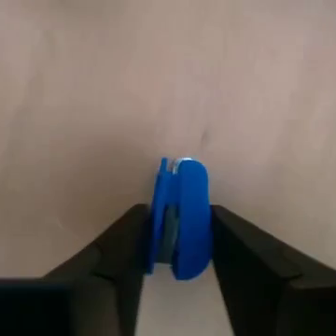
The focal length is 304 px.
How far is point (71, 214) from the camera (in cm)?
10.7
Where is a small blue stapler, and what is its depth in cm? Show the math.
Location: (181, 216)
Edge pixels: (177, 279), (186, 158)
Size in the image = sqrt((186 - 177)^2 + (279 - 158)^2) = 121 px
True size: about 3.8 cm
Depth = focal length * true size / size in the image = 304 * 3.8 / 121 = 9.5 cm
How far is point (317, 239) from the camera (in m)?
0.122
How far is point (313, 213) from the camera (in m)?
0.121
